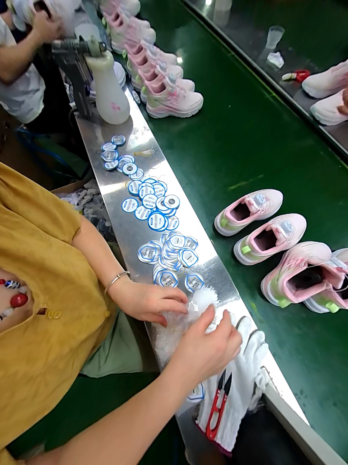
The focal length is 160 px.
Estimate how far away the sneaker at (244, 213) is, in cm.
43.5
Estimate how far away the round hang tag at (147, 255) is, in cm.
41.4
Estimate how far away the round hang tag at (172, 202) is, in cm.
46.2
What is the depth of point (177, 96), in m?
0.534
